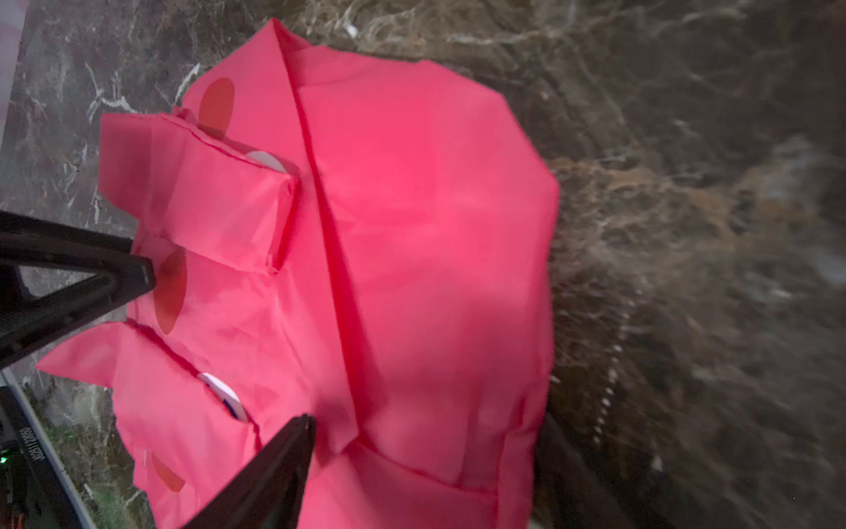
1. how far left or right do the fingers have to go to be in line with the fabric seen at 413,230
Measure in mm.
Roughly 3 mm to the left for the fabric seen at 413,230.
2. Depth reading at the fabric seen at 413,230, in mm?
Estimated at 105 mm.
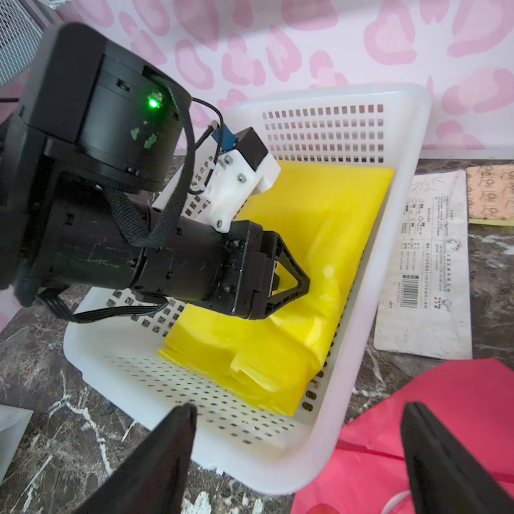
3. how far left or right do the fingers have to go to be in line with the folded yellow raincoat seen at 329,231
Measure in mm.
Roughly 37 mm to the right for the folded yellow raincoat seen at 329,231.
4. Depth reading at the white perforated basket seen at 401,176, in mm?
Estimated at 233 mm.
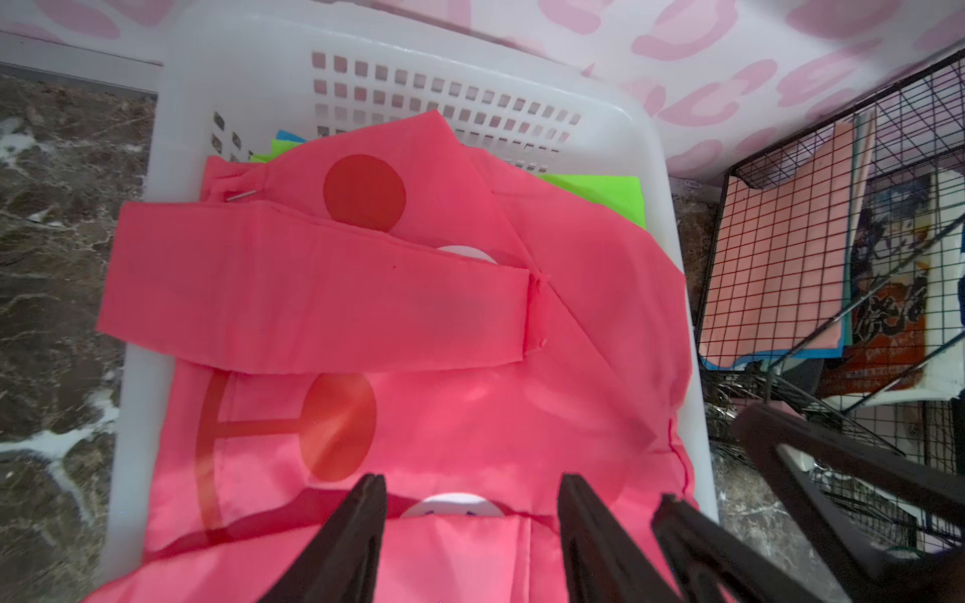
5. how far left or right do the fingers have to go to be in line with the green folded sheet seen at 601,197
Measure in mm.
Roughly 78 mm to the right for the green folded sheet seen at 601,197.
6. Depth reading at the green folded sheet seen at 601,197, in mm?
Estimated at 206 mm.
